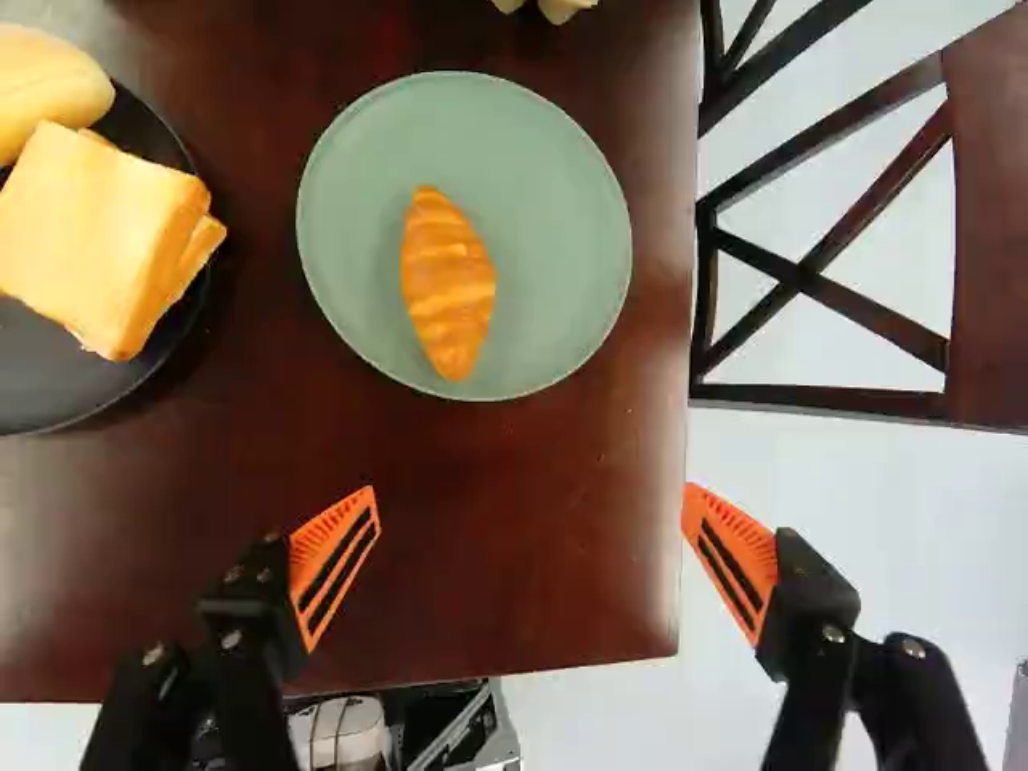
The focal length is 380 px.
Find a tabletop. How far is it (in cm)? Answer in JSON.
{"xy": [500, 596], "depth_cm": 30.9}
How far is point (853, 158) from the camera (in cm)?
127.6
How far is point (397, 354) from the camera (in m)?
0.29
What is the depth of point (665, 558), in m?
0.34
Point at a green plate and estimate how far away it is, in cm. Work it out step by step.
Location: (554, 320)
Endpoints: (296, 236), (630, 236)
Size in pixels = 630 - 296 = 334 px
Actual size ~ 25.6 cm
Distance from the camera = focal length * actual size / size in pixels = 380 * 25.6 / 334 = 29.1 cm
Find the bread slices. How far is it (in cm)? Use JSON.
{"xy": [100, 243], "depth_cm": 21.3}
